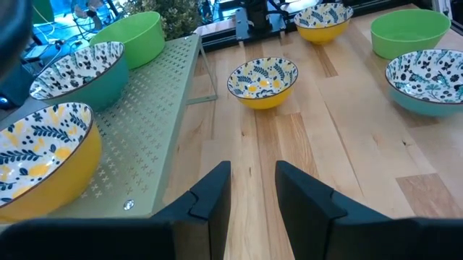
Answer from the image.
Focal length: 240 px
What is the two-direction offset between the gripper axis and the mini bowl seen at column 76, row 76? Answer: 231 mm left and 18 mm up should do it.
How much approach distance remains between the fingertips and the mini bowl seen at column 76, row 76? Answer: Close to 235 mm.
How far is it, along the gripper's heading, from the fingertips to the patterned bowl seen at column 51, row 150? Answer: 118 mm ahead.
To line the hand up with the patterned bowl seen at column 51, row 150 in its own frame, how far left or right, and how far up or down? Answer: In the gripper frame, pointing the fingers straight at the patterned bowl seen at column 51, row 150 calls for a shift of 196 mm left and 43 mm down.
